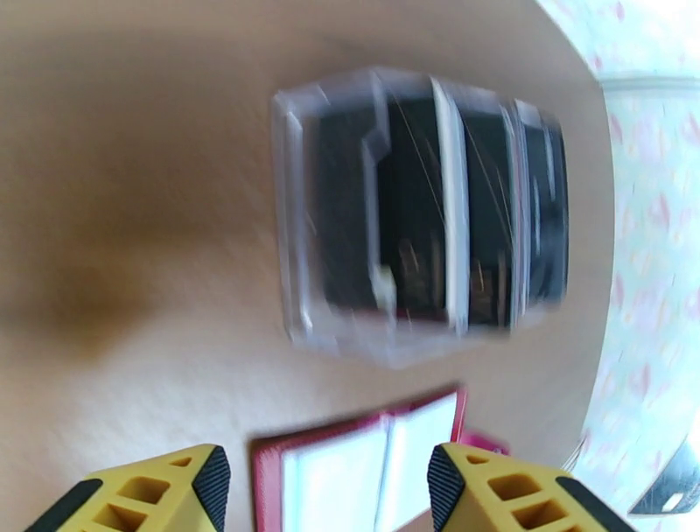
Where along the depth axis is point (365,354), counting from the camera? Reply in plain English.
Roughly 184 mm.

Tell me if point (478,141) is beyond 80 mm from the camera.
Yep

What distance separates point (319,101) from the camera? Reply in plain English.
I'd say 143 mm.

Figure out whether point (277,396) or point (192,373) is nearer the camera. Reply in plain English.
Point (192,373) is the nearer one.

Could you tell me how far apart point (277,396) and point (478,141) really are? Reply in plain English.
About 135 mm apart.

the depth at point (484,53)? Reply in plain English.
It's roughly 220 mm from the lens.

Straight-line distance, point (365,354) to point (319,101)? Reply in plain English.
122 mm or so.

